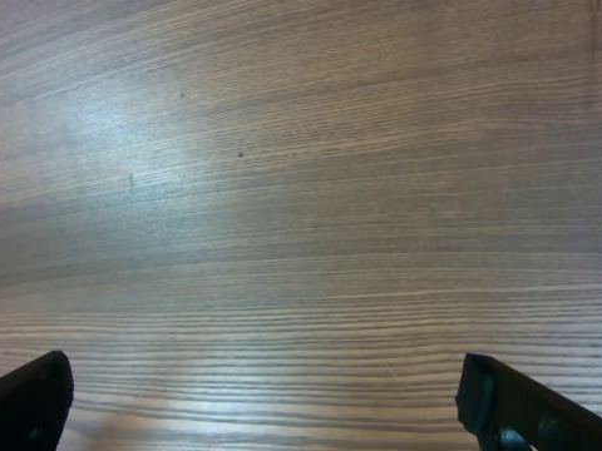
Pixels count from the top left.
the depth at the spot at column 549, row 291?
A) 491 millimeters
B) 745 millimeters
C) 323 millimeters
C

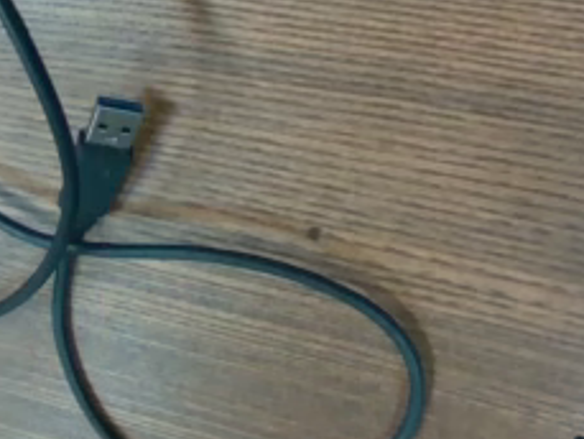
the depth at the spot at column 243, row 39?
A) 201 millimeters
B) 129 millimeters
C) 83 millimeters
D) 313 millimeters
A

